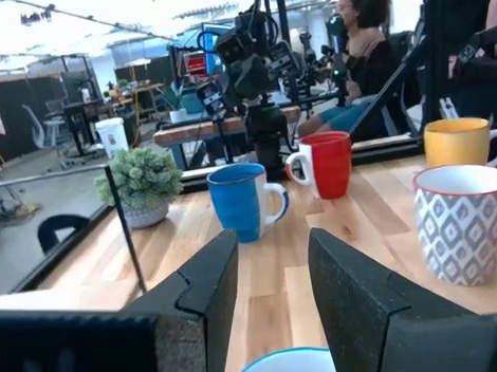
Query: Could you work out how the blue mug at (x=240, y=190) must move to reach the small green potted plant at (x=146, y=174), in terms of the camera's left/right, up/down and forward/back?
Result: Left by 16.5 centimeters, up by 2.5 centimeters, forward by 12.1 centimeters
Query: Hey, can you tell me if the blue mug is narrower than 20 centimeters? True or false?
Result: True
